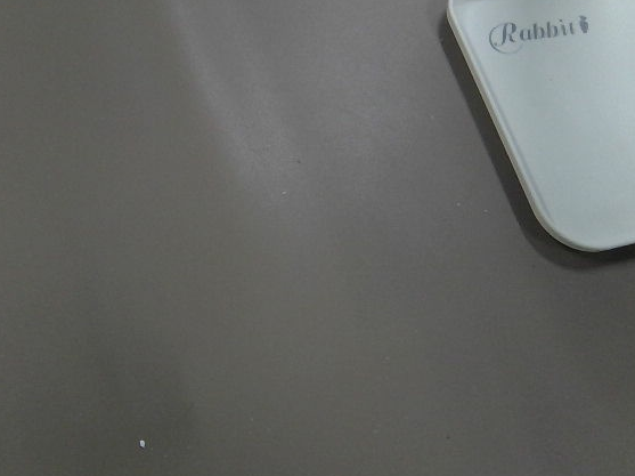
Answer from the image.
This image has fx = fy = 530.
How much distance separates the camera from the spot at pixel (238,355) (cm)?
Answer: About 28.3cm
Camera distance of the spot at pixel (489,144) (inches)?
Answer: About 14.1in
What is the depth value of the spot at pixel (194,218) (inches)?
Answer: About 12.2in
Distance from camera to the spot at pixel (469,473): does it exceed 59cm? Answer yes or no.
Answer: No
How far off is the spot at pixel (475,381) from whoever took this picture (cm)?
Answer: About 29.5cm
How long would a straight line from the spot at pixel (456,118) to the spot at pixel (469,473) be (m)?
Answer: About 0.221m
